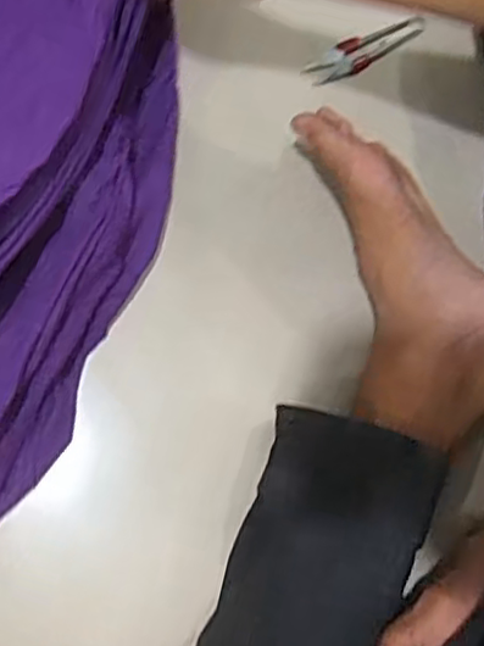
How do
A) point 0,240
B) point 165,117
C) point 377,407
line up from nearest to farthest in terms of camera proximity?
point 0,240 → point 377,407 → point 165,117

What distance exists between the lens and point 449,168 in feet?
1.937

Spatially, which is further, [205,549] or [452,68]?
[452,68]

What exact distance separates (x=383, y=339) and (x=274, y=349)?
0.073 m

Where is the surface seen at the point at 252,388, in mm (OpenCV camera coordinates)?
(7, 44, 522)

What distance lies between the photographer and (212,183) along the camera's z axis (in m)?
0.555

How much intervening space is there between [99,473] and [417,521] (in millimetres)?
205

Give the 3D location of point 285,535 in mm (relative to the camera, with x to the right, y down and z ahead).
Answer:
(27, 132, 485)

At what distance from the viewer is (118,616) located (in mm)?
501

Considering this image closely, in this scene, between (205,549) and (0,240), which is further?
(205,549)

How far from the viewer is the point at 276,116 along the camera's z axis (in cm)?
57.3

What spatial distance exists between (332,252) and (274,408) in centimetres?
12.1

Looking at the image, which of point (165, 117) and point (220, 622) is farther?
point (165, 117)

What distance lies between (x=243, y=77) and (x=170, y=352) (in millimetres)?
224

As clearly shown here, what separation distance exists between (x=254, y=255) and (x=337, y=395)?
113mm

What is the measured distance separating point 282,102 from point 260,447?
0.259m

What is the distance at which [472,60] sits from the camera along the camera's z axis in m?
0.589

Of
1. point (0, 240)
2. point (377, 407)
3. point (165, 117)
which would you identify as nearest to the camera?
point (0, 240)

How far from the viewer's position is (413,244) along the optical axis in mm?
502

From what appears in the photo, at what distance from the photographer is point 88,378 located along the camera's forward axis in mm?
509

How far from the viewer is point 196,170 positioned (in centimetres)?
55.5

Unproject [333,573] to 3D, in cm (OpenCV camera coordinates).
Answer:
(5.5, 15.1, 47.5)

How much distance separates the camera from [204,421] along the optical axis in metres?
0.521
